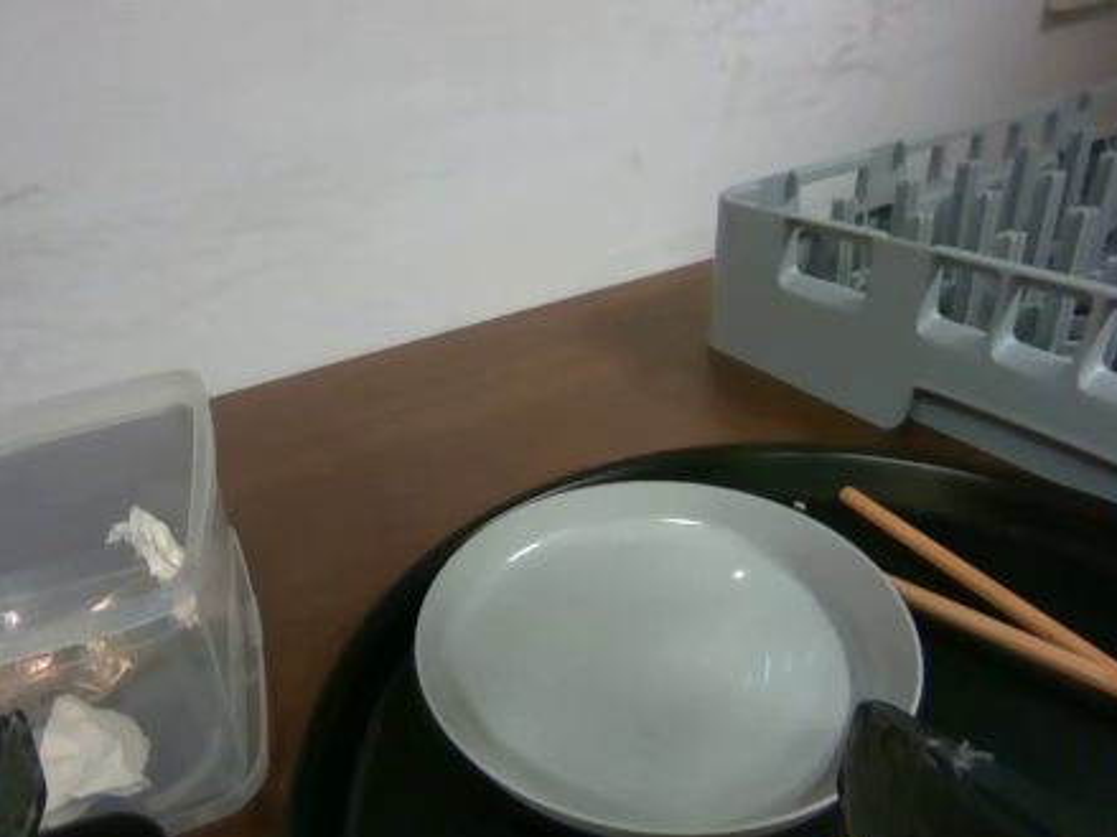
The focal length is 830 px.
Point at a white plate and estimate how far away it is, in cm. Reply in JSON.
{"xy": [662, 627], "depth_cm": 34.6}
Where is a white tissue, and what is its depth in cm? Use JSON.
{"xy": [92, 746], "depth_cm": 27.7}
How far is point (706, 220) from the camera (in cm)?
70.8
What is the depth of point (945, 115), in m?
0.753
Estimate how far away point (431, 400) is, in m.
0.566
